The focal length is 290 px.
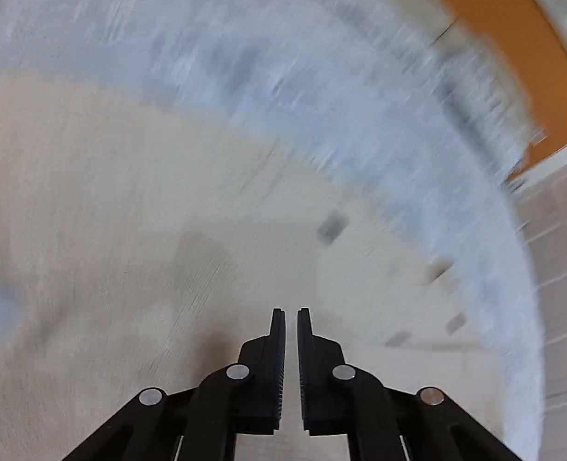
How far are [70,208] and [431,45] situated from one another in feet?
5.077

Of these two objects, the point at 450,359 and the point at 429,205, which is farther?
the point at 429,205

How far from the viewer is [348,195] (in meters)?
0.309

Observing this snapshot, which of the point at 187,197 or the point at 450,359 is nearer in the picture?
the point at 187,197

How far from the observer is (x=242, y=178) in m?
0.234

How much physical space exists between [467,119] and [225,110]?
4.275 feet

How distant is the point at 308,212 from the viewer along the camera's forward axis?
260 mm

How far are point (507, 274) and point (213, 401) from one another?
34.43 inches

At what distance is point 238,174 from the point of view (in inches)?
9.17

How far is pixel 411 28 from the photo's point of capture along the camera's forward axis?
1.014 meters

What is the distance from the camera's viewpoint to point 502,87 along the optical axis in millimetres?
1087

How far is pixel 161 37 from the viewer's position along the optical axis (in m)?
0.262

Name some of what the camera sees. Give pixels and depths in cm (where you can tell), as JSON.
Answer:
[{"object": "cream knitted sweater", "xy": [115, 200], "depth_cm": 16.4}, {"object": "orange wall", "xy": [522, 34]}, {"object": "pale blue bedspread", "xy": [208, 52], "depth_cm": 29.5}]

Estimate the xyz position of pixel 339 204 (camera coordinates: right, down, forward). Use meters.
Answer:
(0.058, -0.028, 0.292)

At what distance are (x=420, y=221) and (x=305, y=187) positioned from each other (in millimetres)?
219

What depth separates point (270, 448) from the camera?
0.465 ft

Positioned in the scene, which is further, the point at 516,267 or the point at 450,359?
the point at 516,267

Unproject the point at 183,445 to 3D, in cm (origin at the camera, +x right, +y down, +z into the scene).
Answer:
(-2.2, 4.6, 4.6)
